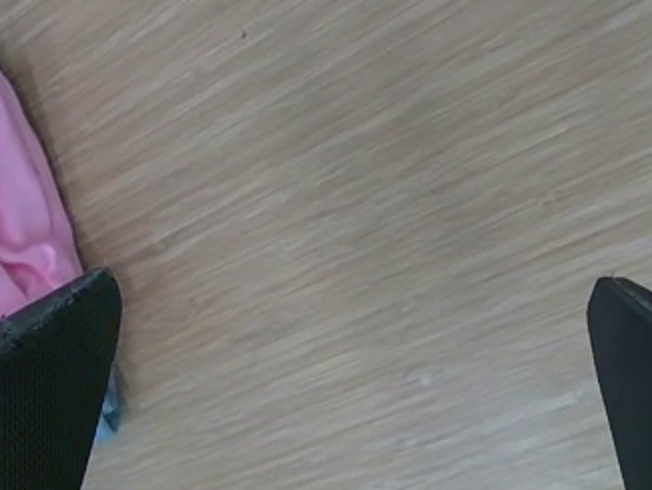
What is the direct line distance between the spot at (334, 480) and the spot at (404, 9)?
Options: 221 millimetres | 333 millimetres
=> 221 millimetres
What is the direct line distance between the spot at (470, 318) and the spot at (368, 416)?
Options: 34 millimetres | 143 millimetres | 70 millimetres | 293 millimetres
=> 70 millimetres
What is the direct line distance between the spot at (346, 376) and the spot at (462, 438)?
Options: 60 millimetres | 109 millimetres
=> 60 millimetres
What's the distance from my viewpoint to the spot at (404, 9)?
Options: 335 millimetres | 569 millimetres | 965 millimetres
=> 335 millimetres
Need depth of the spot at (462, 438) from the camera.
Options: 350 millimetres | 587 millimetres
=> 350 millimetres
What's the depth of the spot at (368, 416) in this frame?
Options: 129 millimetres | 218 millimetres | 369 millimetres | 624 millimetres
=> 369 millimetres
